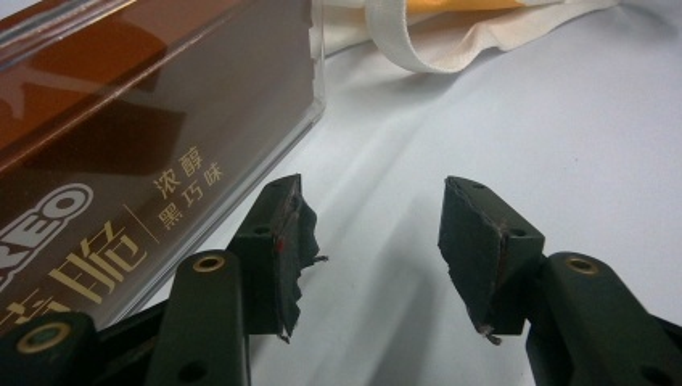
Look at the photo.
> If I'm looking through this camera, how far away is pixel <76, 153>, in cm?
It's roughly 7.0 centimetres from the lens.
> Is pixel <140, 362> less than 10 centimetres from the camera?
Yes
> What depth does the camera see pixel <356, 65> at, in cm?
The depth is 17.6 centimetres.
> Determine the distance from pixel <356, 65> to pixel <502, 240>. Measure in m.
Around 0.133 metres.
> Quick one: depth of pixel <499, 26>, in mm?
Depth: 178 millimetres.
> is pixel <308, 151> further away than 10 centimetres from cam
Yes
